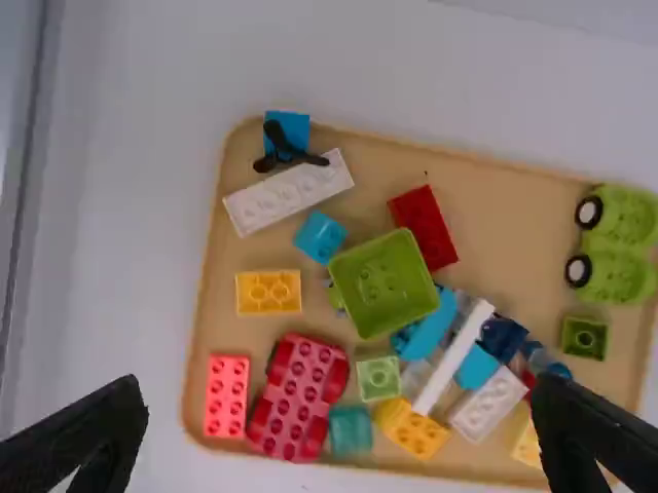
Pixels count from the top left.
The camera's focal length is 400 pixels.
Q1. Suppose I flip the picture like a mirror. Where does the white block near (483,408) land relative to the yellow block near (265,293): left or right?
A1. left

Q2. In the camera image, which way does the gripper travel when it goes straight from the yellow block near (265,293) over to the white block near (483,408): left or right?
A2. right

